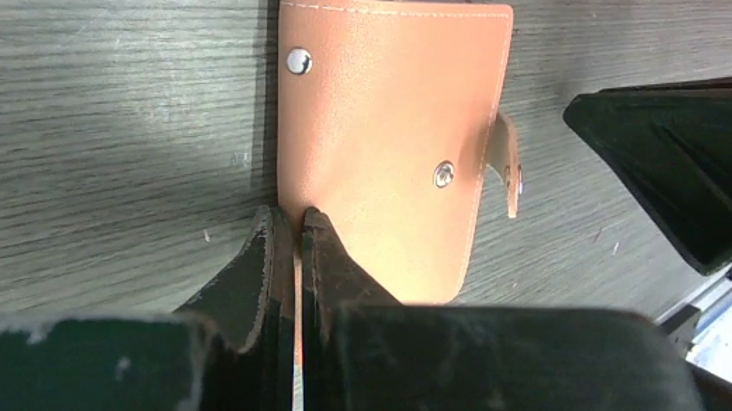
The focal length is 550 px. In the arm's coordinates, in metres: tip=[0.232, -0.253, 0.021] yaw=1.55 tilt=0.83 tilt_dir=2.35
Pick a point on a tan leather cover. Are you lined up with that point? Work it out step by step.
Tan leather cover: pixel (395, 98)
Where the gripper would land if it went straight down: (273, 212)
Offset right in the image ≈ 0.026 m
Offset up in the image ≈ 0.033 m
Image right, in the arm's axes = (cos(yaw), sin(yaw)) = (cos(1.55), sin(1.55)) = (0.021, 1.000)
Image up, in the arm's axes = (-sin(yaw), cos(yaw)) = (-1.000, 0.021)
Move = offset right × image right + offset up × image up = 0.026 × (0.021, 1.000) + 0.033 × (-1.000, 0.021) = (-0.032, 0.027) m
New position = tip + move = (0.232, -0.253) + (-0.032, 0.027) = (0.200, -0.226) m
Distance to move = √((-0.032)² + 0.027²) = 0.042 m
Lined up (within 0.02 m)? 0.042 ≥ 0.02, so no
